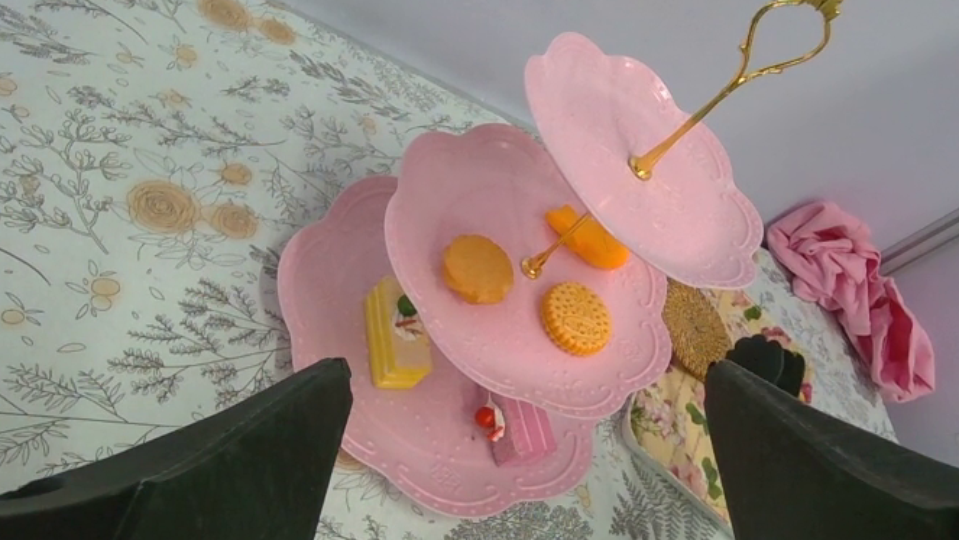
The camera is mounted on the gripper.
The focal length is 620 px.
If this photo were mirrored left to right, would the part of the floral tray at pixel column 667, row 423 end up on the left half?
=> yes
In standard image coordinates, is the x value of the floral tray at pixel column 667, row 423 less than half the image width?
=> no
